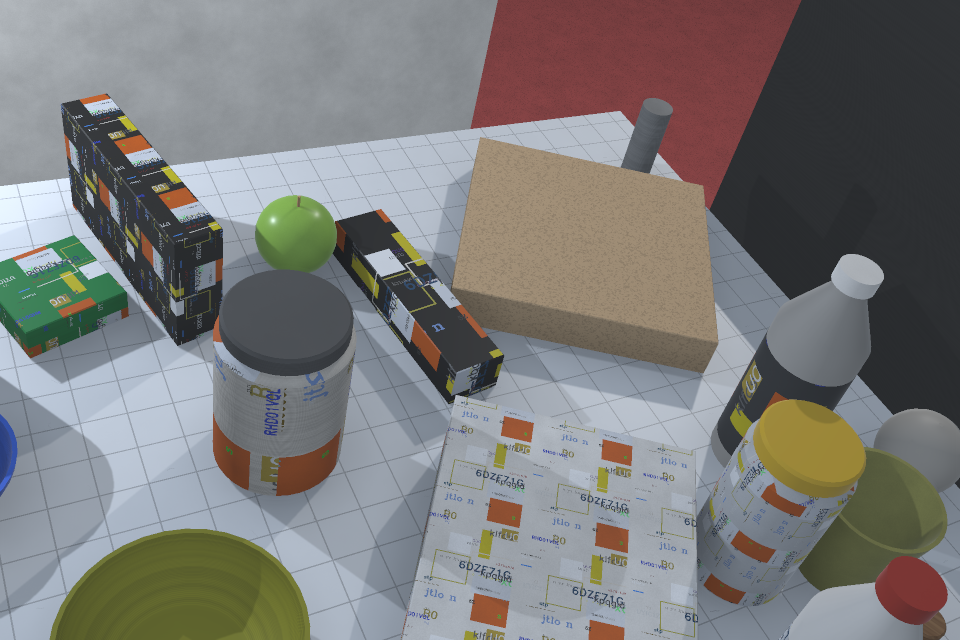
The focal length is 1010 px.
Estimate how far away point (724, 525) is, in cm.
65.5
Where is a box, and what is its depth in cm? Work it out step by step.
Location: (587, 256)
Edge pixels: (462, 228), (712, 280)
Apparent span = sqrt((712 - 462)**2 + (280 - 228)**2) = 255 px
Real span ~ 22.1 cm
Depth = focal length * real span / apparent span = 1010 * 22.1 / 255 = 87.5 cm
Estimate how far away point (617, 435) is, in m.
0.698
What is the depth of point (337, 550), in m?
0.665
